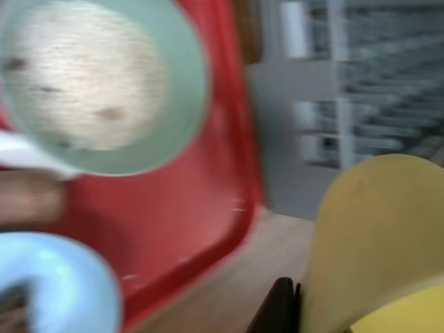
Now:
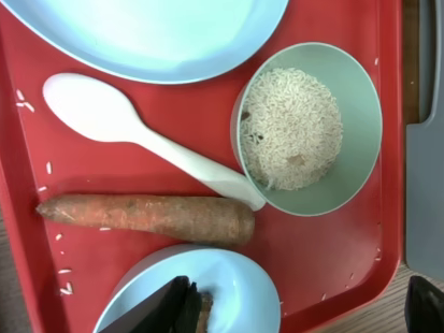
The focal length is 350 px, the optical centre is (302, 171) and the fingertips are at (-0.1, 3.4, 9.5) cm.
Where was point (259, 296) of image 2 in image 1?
[89, 279]
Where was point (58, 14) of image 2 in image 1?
out of view
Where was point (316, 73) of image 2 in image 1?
[113, 6]
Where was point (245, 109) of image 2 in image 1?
[11, 54]
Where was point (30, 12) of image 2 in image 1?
out of view
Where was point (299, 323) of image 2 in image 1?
[155, 294]
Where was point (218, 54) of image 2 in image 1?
out of view
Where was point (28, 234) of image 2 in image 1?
out of view
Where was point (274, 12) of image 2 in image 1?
out of view
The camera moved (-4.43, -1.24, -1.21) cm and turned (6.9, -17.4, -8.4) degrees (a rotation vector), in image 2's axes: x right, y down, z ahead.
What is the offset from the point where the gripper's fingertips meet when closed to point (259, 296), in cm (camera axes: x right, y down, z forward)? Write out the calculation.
Match in image 1: (89, 279)
Lens distortion: small
With the camera's turn undone = (89, 279) rotated by (-6.9, 17.4, 8.4) degrees = (196, 287)
Parallax in x = 196 - 259 = -63 px
Pixels from centre = 196 - 302 = -106 px
Depth = (focal length * move right - pixels from centre * move ahead) / parallax = (350 * (-4.43) - (-106) * (-1.21)) / (-63) = (-1550.5 - 128.26) / (-63) = -1678.76 / (-63) = 26.6 cm
Right of the camera = (x - centre x) * depth / focal length = (259 - 302) * 26.6 / 350 = -3.3 cm
Down from the camera = (y - centre y) * depth / focal length = (296 - 171) * 26.6 / 350 = 9.5 cm
From the fingertips = (right, down, depth) - fingertips = (-3.3, 9.5, 26.6) - (-0.1, 3.4, 9.5) = (-3.2, 6.1, 17.1) cm
Between the fingers? no
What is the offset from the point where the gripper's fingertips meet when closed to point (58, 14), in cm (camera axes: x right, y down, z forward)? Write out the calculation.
Match in image 1: out of view, so can't triangulate
Depth by eye: about 18.9 cm
Right of the camera: about -13.4 cm
Down from the camera: about -8.6 cm
From the fingertips = (right, down, depth) - fingertips = (-13.4, -8.6, 18.9) - (-0.1, 3.4, 9.5) = (-13.3, -12.0, 9.4) cm
Between the fingers? no
